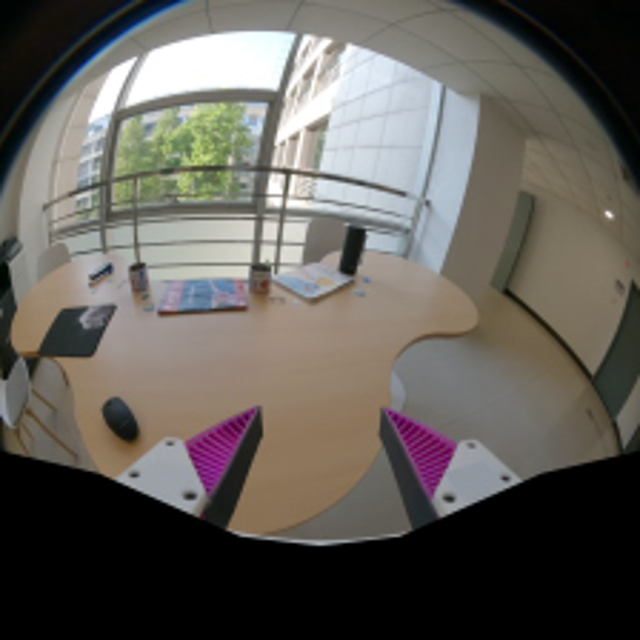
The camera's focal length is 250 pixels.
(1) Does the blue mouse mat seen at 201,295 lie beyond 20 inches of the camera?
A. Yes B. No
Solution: A
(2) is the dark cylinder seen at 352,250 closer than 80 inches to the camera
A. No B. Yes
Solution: B
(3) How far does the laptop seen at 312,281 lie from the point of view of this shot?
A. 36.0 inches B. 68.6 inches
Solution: A
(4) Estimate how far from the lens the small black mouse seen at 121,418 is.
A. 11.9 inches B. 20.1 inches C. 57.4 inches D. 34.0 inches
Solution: A
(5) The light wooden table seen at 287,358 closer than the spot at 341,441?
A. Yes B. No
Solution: B
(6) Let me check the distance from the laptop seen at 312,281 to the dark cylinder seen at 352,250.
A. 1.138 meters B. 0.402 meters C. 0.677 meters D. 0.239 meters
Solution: D
